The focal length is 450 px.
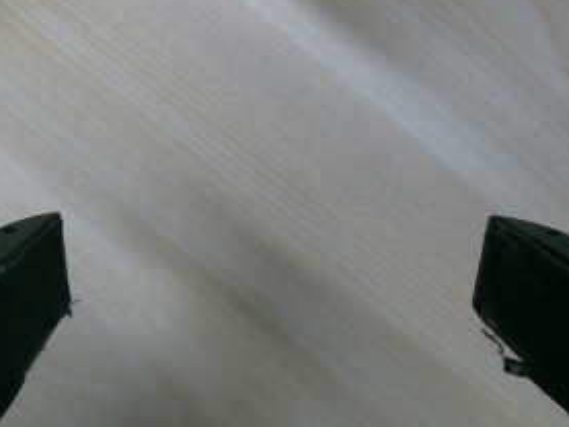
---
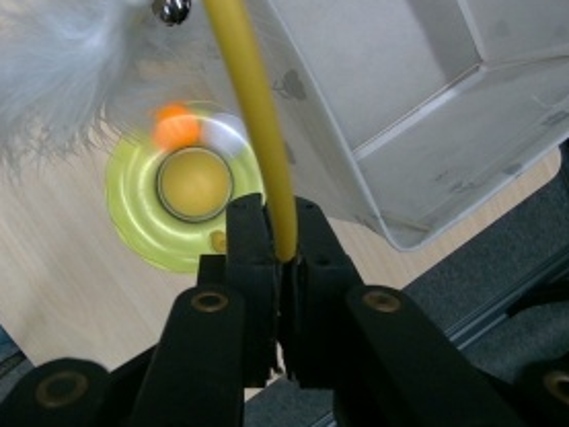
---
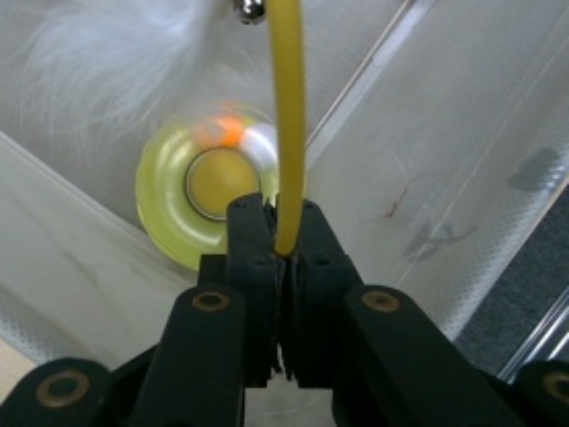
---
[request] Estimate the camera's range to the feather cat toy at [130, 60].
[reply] ~0.259m
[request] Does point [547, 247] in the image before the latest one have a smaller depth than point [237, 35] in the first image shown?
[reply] no
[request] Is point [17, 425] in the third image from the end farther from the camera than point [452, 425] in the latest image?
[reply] yes
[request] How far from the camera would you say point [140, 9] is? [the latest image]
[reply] ~0.258m
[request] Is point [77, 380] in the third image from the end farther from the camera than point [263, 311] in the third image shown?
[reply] yes
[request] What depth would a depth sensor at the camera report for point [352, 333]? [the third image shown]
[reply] ~0.071m
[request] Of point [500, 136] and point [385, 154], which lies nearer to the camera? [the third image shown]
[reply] point [500, 136]
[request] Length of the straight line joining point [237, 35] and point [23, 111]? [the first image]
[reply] ~0.079m
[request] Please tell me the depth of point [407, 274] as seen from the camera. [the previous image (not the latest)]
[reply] ~0.514m
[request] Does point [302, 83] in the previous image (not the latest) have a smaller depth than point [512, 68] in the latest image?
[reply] no
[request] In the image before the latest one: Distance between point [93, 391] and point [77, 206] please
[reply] ~0.373m
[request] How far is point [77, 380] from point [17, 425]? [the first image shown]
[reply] ~0.026m
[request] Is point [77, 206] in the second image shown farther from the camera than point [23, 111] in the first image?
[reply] yes
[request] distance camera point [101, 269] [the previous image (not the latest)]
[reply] ~0.402m
